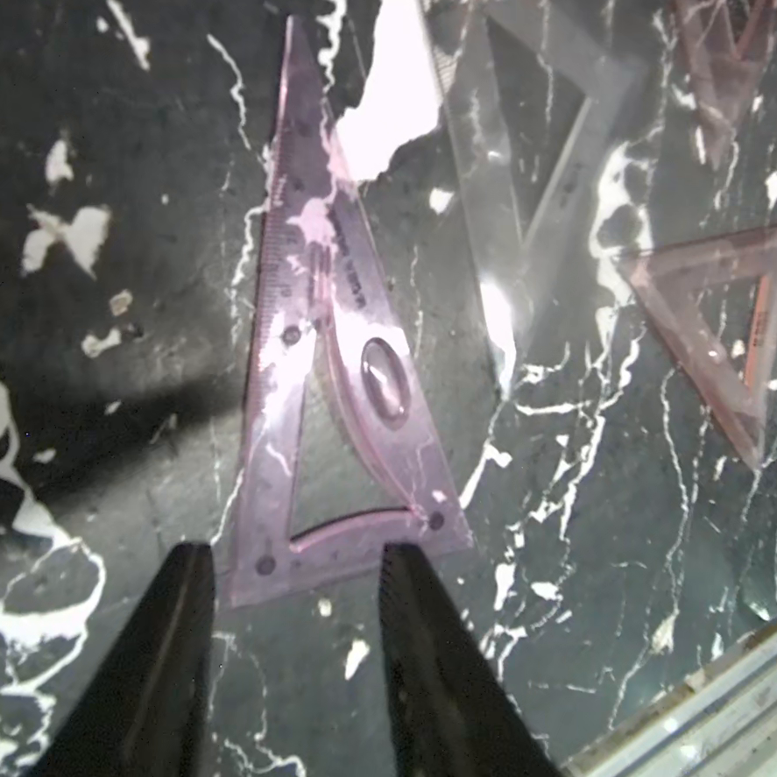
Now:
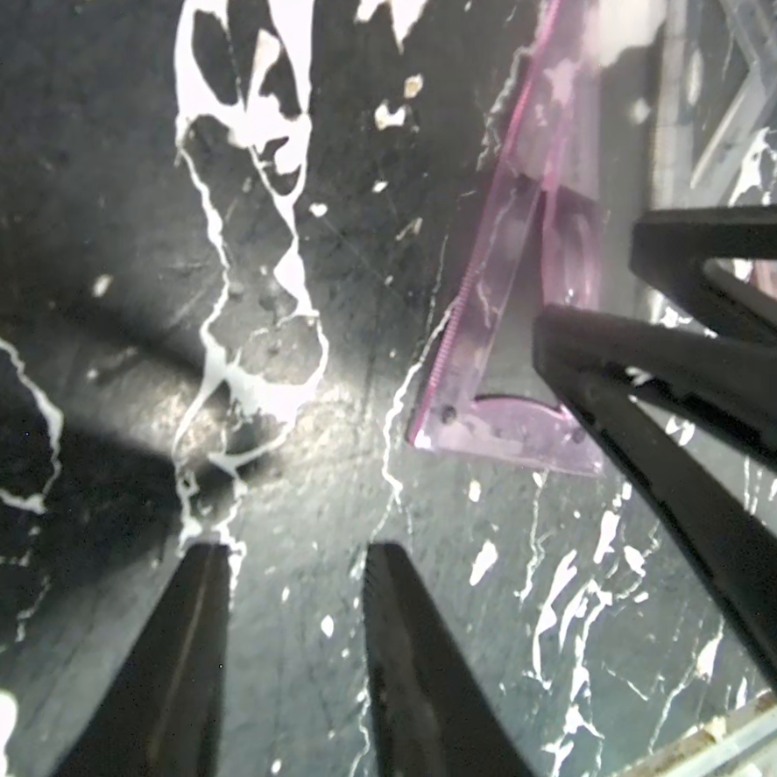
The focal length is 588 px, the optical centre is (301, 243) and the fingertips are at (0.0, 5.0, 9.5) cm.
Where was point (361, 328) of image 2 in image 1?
[138, 530]
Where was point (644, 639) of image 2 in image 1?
[577, 647]
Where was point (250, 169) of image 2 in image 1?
out of view
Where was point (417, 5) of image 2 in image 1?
[98, 228]
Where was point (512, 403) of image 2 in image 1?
[343, 525]
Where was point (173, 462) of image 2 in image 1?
out of view
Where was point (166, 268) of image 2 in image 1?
out of view
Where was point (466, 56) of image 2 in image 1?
[180, 247]
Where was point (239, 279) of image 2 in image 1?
out of view
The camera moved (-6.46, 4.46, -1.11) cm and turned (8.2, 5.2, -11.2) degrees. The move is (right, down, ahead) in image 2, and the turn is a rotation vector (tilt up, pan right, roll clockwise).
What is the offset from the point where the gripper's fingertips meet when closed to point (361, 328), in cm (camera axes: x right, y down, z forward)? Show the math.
Same point in image 1: (138, 530)
Lens distortion: small
Corrected for the turn = (138, 530) rotated by (-8.2, -5.2, 11.2) degrees = (-6, 607)
Shift in x = -6 - 361 = -367 px
Pixels from centre = -6 - 301 = -307 px
Depth = (focal length · move right - pixels from centre · move ahead) / shift = (588 · (-6.46) - (-307) · (-1.11)) / (-367) = (-3798.48 - 340.77) / (-367) = -4139.25 / (-367) = 11.3 cm
Right of the camera = (x - centre x) · depth / focal length = (361 - 301) · 11.3 / 588 = 1.2 cm
Down from the camera = (y - centre y) · depth / focal length = (328 - 243) · 11.3 / 588 = 1.6 cm
Offset = (right, down, depth) - fingertips = (1.2, 1.6, 11.3) - (0.0, 5.0, 9.5) = (1.2, -3.4, 1.8) cm
Between the fingers? no
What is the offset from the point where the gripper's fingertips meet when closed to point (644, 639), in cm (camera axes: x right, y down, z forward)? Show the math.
Same point in image 1: (577, 647)
Lens distortion: small
Corrected for the turn = (577, 647) rotated by (-8.2, -5.2, 11.2) degrees = (446, 815)
Shift in x = 446 - 644 = -198 px
Pixels from centre = 446 - 301 = 145 px
Depth = (focal length · move right - pixels from centre · move ahead) / shift = (588 · (-6.46) - 145 · (-1.11)) / (-198) = (-3798.48 - (-160.95)) / (-198) = -3637.53 / (-198) = 18.4 cm
Right of the camera ≈ 10.8 cm
Down from the camera ≈ 11.6 cm
Offset = (right, down, depth) - fingertips = (10.8, 11.6, 18.4) - (0.0, 5.0, 9.5) = (10.8, 6.6, 8.9) cm
Between the fingers? no
